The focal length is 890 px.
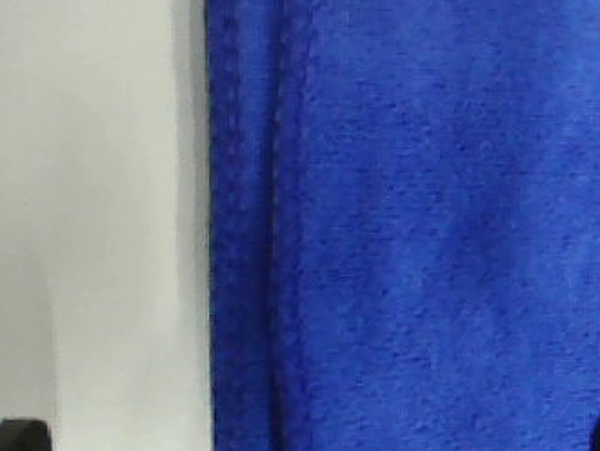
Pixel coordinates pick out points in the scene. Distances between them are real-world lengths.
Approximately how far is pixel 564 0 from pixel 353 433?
8.1cm

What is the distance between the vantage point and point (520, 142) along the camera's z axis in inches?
6.03

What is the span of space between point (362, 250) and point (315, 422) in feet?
0.094

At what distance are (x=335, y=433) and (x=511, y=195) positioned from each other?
50 millimetres

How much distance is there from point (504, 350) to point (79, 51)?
87 millimetres

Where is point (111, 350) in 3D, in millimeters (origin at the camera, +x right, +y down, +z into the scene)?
(-28, 19, 136)

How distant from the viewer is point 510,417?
159mm

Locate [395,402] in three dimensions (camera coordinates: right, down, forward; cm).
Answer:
(1.6, 3.0, 15.0)

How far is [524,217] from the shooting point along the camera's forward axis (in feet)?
0.510

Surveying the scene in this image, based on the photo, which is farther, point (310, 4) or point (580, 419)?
point (580, 419)

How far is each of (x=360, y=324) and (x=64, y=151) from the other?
0.053 meters

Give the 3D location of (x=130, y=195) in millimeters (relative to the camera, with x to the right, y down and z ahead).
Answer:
(-25, -4, 133)

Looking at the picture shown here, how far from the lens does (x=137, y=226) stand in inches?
5.28

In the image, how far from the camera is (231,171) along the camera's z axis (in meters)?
0.134

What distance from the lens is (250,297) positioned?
139mm

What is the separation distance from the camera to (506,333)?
157mm

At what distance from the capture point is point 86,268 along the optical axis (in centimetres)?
13.2

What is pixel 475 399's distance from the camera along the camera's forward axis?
0.156 meters
